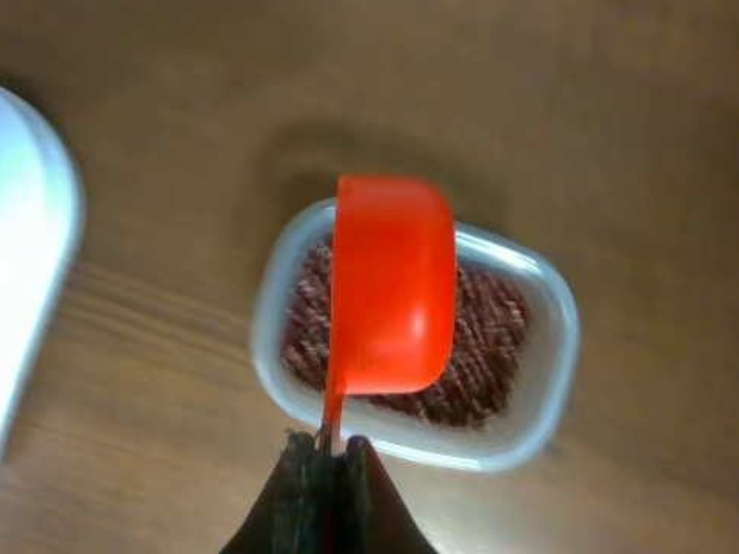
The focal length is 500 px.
What is the distance between the camera and pixel 485,188? Use a full sentence.

Looking through the camera, pixel 485,188 is about 13.5 in away.

Estimate, in the real 3D scene, the distance from pixel 257,273 to pixel 405,83. Use a full sentence.

The distance from pixel 257,273 to pixel 405,83 is 6.4 in.

From where this photo was taken, how far away is pixel 525,371? Use a full sentence.

Looking through the camera, pixel 525,371 is about 11.2 in away.

is the camera less than 7.4 in away from pixel 405,83
Write 1 for yes and 0 for no.

0

